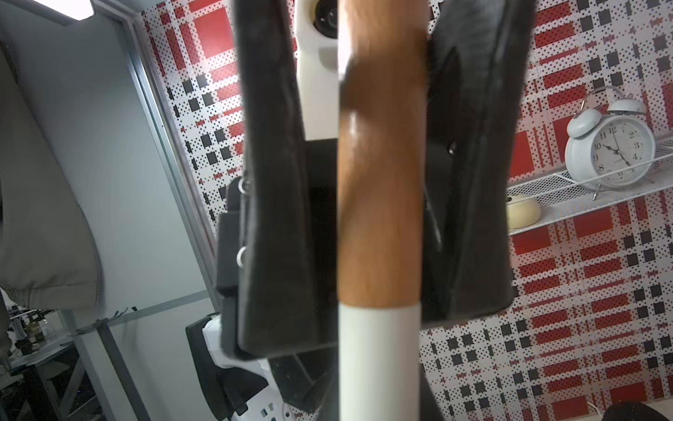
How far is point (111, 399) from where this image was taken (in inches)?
32.39

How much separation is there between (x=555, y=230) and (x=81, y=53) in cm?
100.4

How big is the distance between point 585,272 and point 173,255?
0.86 meters

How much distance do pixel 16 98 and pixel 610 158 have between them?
1.14m

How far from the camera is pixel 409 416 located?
0.194 feet

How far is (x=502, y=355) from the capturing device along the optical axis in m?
0.60

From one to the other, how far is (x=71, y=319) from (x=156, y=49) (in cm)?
60.7

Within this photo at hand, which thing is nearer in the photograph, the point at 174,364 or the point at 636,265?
the point at 636,265

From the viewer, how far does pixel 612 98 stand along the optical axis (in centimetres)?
50.0

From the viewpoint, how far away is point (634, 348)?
0.54m

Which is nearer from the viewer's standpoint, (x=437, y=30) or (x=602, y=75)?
(x=437, y=30)

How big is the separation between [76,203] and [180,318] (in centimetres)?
32.8

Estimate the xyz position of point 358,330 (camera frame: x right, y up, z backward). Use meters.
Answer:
(0.005, -0.021, -0.059)

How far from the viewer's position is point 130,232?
0.76 m

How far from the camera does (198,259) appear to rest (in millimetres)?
701

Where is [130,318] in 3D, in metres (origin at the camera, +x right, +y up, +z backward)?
(-0.470, -0.236, -0.791)

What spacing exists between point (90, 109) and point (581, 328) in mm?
1092

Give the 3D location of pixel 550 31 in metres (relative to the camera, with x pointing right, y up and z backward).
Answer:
(0.376, 0.292, -0.508)

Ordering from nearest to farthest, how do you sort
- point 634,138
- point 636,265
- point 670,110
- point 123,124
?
1. point 634,138
2. point 670,110
3. point 636,265
4. point 123,124

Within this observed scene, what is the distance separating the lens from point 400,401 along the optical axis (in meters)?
0.06

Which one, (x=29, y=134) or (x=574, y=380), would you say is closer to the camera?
(x=574, y=380)

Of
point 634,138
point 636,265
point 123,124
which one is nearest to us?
point 634,138

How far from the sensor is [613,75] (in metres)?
0.49
